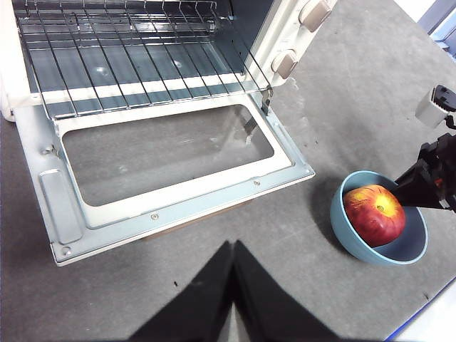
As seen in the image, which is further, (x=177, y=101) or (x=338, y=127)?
(x=338, y=127)

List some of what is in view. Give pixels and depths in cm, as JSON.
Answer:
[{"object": "bowl", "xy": [339, 214], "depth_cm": 38.5}]

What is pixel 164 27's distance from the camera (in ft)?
1.504

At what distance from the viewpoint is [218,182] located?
35.0 cm

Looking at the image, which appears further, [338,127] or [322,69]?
[322,69]

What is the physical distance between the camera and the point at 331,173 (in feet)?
1.590

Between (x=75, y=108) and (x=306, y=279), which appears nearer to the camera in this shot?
(x=75, y=108)

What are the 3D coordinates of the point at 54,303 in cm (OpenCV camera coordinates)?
(-15.2, 11.3, 27.6)

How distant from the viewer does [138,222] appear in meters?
0.293

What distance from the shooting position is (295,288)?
1.192 feet

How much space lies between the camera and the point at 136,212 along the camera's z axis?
0.983 feet

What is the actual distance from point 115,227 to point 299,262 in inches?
8.45

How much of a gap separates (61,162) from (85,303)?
12.8 centimetres

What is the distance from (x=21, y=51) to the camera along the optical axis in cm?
26.6

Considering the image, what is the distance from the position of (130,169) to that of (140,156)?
0.91 inches

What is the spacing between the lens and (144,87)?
14.54 inches

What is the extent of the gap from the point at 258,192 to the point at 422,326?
264 mm

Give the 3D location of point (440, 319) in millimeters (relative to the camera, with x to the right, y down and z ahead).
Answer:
(262, 188, 410)
